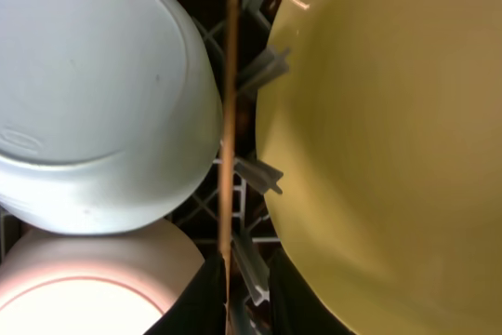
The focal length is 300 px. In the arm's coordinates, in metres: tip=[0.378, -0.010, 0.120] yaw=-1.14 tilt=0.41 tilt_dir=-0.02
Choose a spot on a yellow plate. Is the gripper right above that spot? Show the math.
Yellow plate: at (400, 113)
Going straight down, the gripper lands at: (211, 207)
Offset right in the picture ~ 0.118 m
Offset up in the picture ~ 0.063 m
Picture right, in the arm's axes = (cos(yaw), sin(yaw)) = (cos(-1.14), sin(-1.14)) = (0.418, -0.909)
Picture up, in the arm's axes = (-sin(yaw), cos(yaw)) = (0.909, 0.418)
Move = offset right * picture right + offset up * picture up = 0.118 * (0.418, -0.909) + 0.063 * (0.909, 0.418) = (0.107, -0.081) m
New position = tip + move = (0.378, -0.010) + (0.107, -0.081) = (0.485, -0.091) m
Distance to move = sqrt(0.107**2 + (-0.081)**2) = 0.134 m
Lined up (within 0.02 m)? 0.134 >= 0.02, so no
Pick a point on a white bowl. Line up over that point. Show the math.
White bowl: at (84, 115)
Going straight down, the gripper lands at: (211, 207)
Offset right in the picture ~ -0.052 m
Offset up in the picture ~ 0.050 m
Picture right, in the arm's axes = (cos(yaw), sin(yaw)) = (cos(-1.14), sin(-1.14)) = (0.418, -0.909)
Picture up, in the arm's axes = (-sin(yaw), cos(yaw)) = (0.909, 0.418)
Move = offset right * picture right + offset up * picture up = -0.052 * (0.418, -0.909) + 0.050 * (0.909, 0.418) = (0.024, 0.068) m
New position = tip + move = (0.378, -0.010) + (0.024, 0.068) = (0.402, 0.058) m
Distance to move = sqrt(0.024**2 + 0.068**2) = 0.072 m
Lined up to begin with (within 0.02 m)? 0.072 >= 0.02, so no
